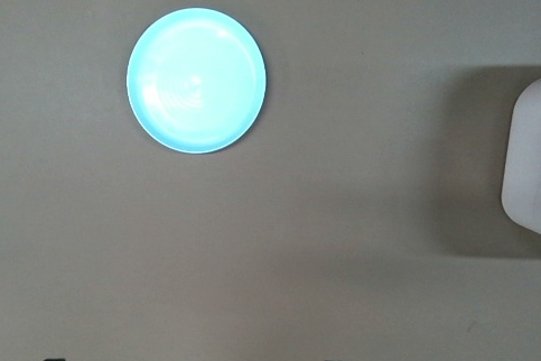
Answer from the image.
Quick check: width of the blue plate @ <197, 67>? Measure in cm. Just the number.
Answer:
18.3
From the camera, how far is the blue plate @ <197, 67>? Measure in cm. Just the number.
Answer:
58.1
